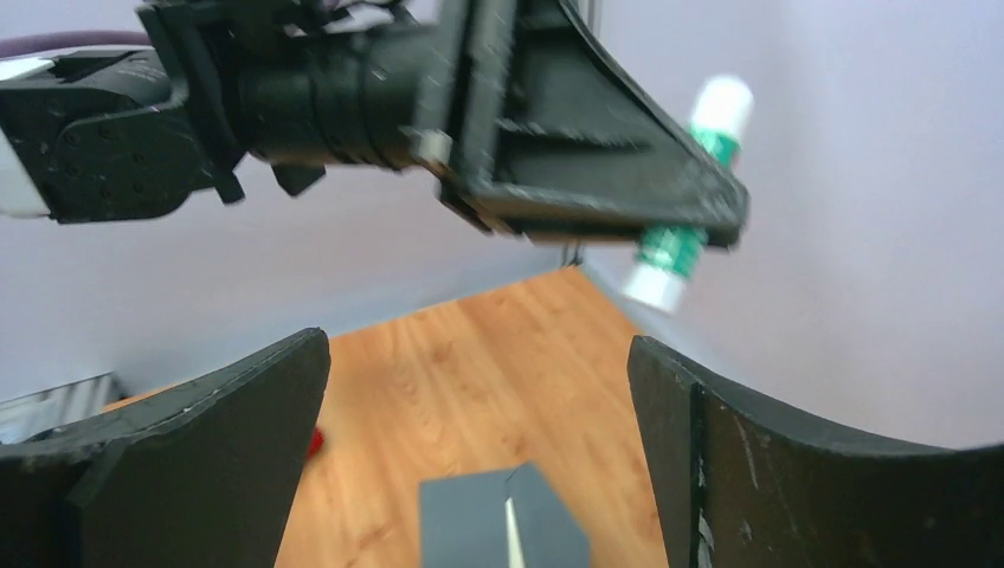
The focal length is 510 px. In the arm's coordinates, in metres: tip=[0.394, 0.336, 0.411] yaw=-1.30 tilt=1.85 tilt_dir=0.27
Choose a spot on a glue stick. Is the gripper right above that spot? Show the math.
Glue stick: at (670, 245)
Where the gripper would land: below the picture
Offset right in the picture ≈ 0.060 m
Offset up in the picture ≈ 0.027 m
Picture right, in the arm's axes = (cos(yaw), sin(yaw)) = (cos(-1.30), sin(-1.30)) = (0.267, -0.964)
Picture up, in the arm's axes = (-sin(yaw), cos(yaw)) = (0.964, 0.267)
Move = offset right × picture right + offset up × picture up = 0.060 × (0.267, -0.964) + 0.027 × (0.964, 0.267) = (0.042, -0.051) m
Target = tip + move = (0.394, 0.336) + (0.042, -0.051) = (0.436, 0.285) m
Length of the move = √(0.042² + (-0.051)²) = 0.066 m
Lined up (within 0.02 m)? 0.066 ≥ 0.02, so no
